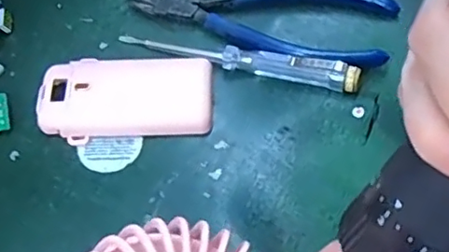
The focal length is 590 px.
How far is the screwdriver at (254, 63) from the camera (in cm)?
32.8
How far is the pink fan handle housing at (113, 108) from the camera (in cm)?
32.3
